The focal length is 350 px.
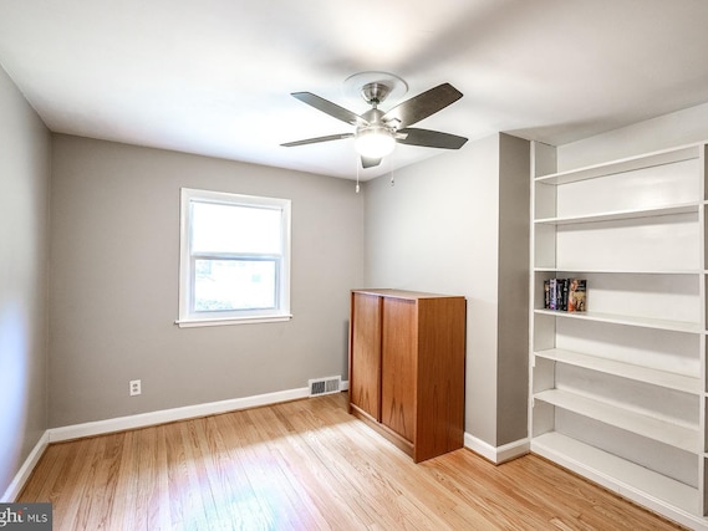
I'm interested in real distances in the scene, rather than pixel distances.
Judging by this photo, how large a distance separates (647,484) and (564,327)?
42.3 inches

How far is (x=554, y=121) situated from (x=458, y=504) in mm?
2523

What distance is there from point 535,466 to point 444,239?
1.84m

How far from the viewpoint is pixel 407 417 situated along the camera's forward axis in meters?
2.68

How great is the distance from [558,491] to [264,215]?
3312 millimetres

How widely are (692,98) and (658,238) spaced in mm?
826

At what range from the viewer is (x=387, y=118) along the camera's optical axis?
5.80 feet

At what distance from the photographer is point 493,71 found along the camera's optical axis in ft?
5.81

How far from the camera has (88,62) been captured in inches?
71.2

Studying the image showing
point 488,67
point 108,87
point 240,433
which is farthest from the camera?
point 240,433

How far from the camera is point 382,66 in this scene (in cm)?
174

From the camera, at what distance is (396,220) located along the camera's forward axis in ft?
12.0

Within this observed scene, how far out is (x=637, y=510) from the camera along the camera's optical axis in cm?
204

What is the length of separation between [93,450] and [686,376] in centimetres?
408

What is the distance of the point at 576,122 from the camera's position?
2334 millimetres

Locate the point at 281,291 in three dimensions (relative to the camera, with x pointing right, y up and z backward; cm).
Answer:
(-75, -27, -374)

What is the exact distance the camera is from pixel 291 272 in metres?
3.77

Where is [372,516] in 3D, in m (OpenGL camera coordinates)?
(0.11, -1.42, -2.00)

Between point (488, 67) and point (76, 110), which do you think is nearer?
point (488, 67)

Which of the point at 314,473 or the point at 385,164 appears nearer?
the point at 314,473

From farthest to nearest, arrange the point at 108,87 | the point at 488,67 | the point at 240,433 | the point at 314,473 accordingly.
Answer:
the point at 240,433, the point at 314,473, the point at 108,87, the point at 488,67

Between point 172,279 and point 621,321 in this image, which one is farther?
point 172,279

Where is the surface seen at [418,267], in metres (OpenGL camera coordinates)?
(0.62, -0.02, -3.34)
